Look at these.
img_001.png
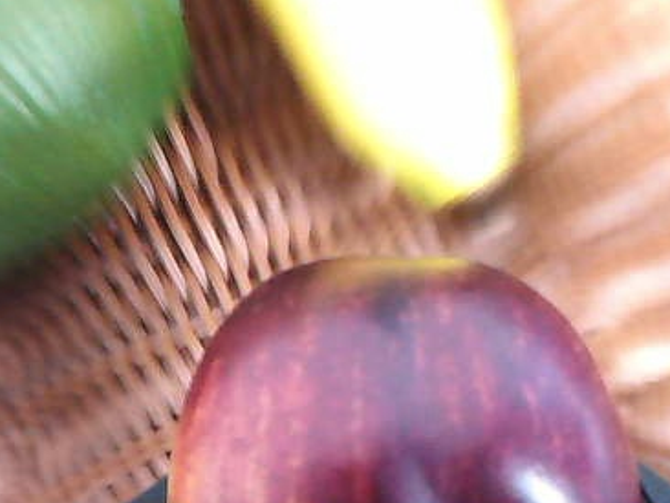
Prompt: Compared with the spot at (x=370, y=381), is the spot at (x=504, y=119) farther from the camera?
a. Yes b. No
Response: a

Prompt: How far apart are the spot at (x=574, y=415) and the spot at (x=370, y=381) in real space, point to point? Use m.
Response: 0.024 m

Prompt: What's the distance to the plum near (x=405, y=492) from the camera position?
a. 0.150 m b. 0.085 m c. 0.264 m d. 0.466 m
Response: b

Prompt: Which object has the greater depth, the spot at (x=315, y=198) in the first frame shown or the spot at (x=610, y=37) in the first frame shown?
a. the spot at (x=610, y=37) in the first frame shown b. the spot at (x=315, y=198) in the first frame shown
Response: b

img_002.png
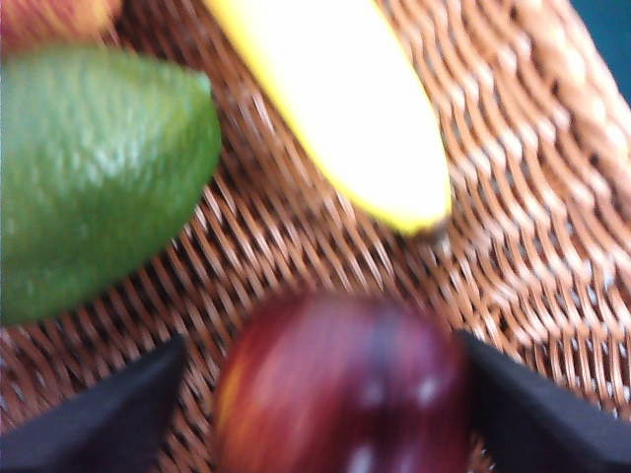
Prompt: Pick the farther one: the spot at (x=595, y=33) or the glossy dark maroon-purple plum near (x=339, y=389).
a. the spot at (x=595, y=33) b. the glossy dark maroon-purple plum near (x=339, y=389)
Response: a

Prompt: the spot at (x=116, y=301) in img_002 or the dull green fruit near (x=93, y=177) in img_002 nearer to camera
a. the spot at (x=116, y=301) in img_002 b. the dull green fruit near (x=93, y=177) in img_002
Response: b

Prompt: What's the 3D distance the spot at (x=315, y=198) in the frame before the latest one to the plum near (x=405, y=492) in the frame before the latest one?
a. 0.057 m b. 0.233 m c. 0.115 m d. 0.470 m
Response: c

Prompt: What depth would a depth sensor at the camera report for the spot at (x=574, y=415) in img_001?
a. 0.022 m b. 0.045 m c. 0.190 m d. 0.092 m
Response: d

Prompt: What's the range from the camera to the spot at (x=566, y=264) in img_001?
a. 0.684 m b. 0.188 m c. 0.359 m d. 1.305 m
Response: b

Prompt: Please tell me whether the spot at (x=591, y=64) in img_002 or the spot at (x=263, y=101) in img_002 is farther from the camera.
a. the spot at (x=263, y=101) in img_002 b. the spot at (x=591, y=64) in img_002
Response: a

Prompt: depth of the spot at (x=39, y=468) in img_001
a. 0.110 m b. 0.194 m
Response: b

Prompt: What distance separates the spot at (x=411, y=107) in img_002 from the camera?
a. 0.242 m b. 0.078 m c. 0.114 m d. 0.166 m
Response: c

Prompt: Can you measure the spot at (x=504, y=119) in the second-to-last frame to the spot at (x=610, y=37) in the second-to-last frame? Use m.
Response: 0.024 m

